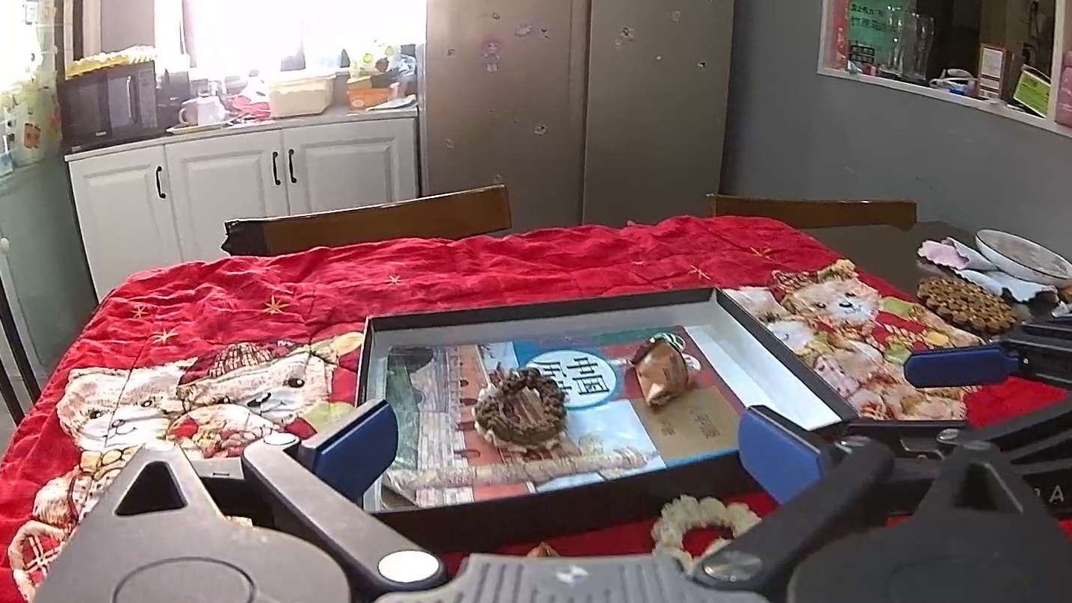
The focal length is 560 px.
Query: Which vertical rule-of-thirds line is the plate seen at column 1026, row 252 farther from: left or right? Format: JSON
Result: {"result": "left"}
Query: Working rightmost-first in the camera view, which should be grasped before the other, the picture book or the tan wrapped packet seen at column 662, row 374? Format: JSON
Result: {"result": "the tan wrapped packet"}
Query: Sorting the tan wrapped packet seen at column 662, row 374 and the picture book by pixel x in descending order, which comes first, the tan wrapped packet seen at column 662, row 374 or the picture book? Format: JSON
Result: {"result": "the tan wrapped packet"}
